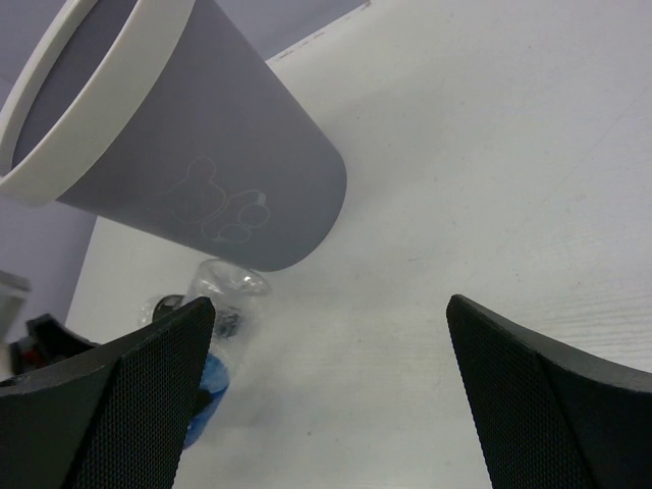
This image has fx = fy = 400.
Operator: In this picture, how far from the camera is the spot at pixel (285, 150)?
Robot: 37.1 centimeters.
Operator: Compare the depth of the spot at pixel (591, 455) and the spot at pixel (108, 102). Which is farther?
Robot: The spot at pixel (108, 102).
Operator: State how much farther from the camera the spot at pixel (443, 37) is than the spot at pixel (105, 400).
Robot: 39.5 centimeters.
Operator: Given the spot at pixel (108, 361) and the spot at pixel (411, 352), return the one farther from the camera.
Robot: The spot at pixel (411, 352).
